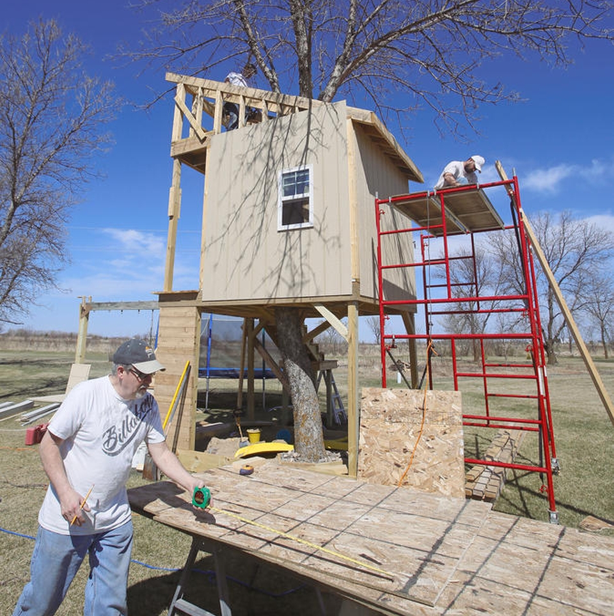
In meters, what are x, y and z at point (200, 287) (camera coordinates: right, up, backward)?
(-2.25, 0.43, -8.52)

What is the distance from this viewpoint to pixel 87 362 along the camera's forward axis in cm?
3075

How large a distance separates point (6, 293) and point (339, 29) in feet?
54.5

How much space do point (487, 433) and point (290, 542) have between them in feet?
32.3

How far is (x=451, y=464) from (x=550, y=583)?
2831 millimetres

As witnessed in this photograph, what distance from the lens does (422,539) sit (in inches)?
107

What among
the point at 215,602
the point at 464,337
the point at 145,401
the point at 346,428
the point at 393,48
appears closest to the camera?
the point at 145,401

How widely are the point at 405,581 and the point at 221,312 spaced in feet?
26.2

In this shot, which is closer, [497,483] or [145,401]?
[145,401]

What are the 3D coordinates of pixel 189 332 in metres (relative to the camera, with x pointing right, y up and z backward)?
(-2.45, -0.51, -8.39)

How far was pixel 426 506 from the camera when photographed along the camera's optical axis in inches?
131

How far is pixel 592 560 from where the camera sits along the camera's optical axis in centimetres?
245

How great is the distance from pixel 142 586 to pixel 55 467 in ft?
7.72

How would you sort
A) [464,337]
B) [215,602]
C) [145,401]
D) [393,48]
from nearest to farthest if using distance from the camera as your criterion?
[145,401] → [215,602] → [464,337] → [393,48]

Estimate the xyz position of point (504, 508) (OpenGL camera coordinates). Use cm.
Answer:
(295, -299, -599)

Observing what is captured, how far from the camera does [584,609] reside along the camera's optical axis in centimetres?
199

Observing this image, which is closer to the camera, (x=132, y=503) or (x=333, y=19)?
(x=132, y=503)

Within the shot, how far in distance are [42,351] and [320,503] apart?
57185 millimetres

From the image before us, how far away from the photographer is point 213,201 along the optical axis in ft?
28.8

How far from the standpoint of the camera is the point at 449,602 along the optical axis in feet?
6.66

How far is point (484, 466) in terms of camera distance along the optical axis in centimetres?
699

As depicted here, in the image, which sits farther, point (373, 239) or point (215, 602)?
point (373, 239)

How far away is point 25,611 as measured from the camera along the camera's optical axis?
250 cm
